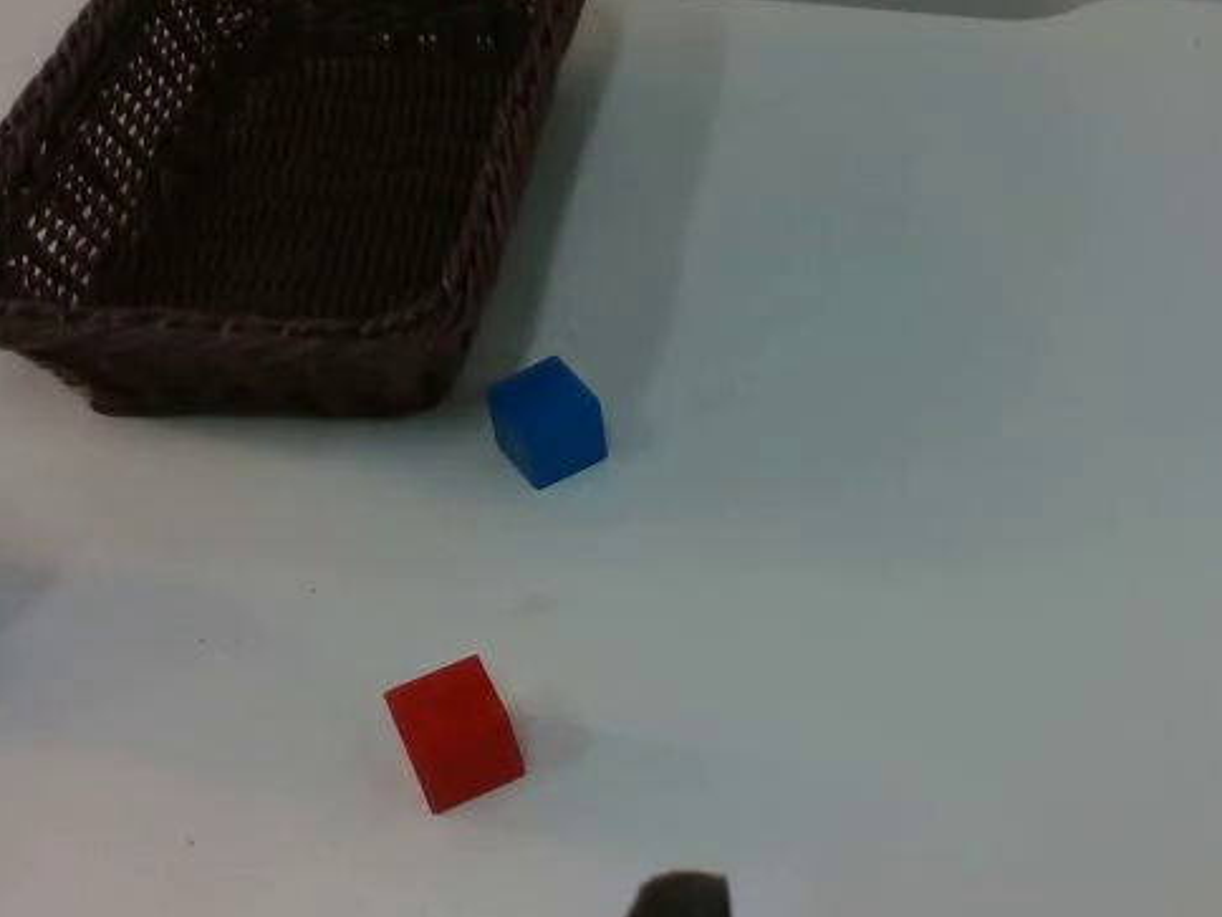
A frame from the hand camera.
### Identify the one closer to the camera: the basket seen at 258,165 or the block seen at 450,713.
block

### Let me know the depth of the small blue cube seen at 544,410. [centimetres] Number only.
51.7

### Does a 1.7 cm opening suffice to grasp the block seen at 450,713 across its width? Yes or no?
No

